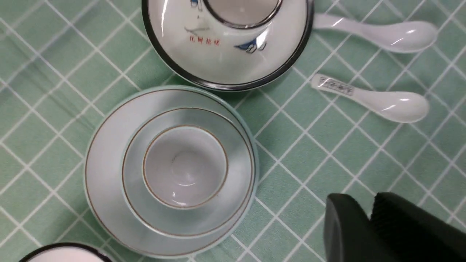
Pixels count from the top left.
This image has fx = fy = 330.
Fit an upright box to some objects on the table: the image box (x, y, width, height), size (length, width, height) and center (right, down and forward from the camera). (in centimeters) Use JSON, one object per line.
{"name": "white ceramic spoon", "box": [311, 74, 118, 49], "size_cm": [12.9, 3.6, 2.7], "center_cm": [15.5, -3.7, 38.1]}
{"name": "white ceramic spoon", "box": [313, 14, 125, 39], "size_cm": [14.2, 3.4, 2.3], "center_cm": [16.9, -11.8, 39.5]}

